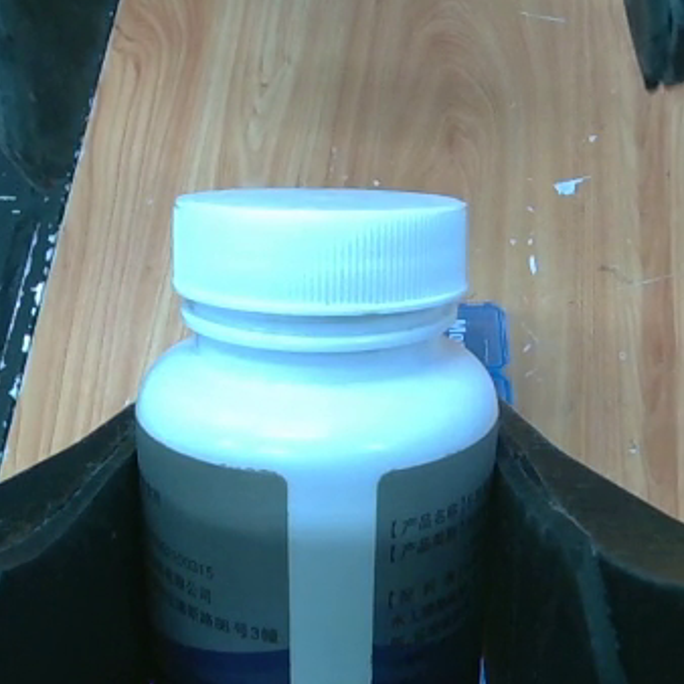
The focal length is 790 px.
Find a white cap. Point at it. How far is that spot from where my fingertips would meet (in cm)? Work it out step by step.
Where the fingertips would meet: pixel (324, 406), depth ~ 14.9 cm
White cap: pixel (264, 251), depth ~ 9.0 cm
Ahead = object depth - fingertip depth = 9.0 - 14.9 = -5.9 cm
Right of the fingertips ~ -0.4 cm
Down from the fingertips ~ -2.5 cm
Straight-line distance = sqrt(ahead**2 + right**2 + down**2) = sqrt((-5.9)**2 + (-0.4)**2 + (-2.5)**2) = 6.4 cm
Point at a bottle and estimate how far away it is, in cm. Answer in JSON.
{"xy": [316, 430], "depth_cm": 8.9}
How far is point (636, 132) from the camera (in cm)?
36.5
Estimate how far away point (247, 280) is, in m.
0.091
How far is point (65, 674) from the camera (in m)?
0.087
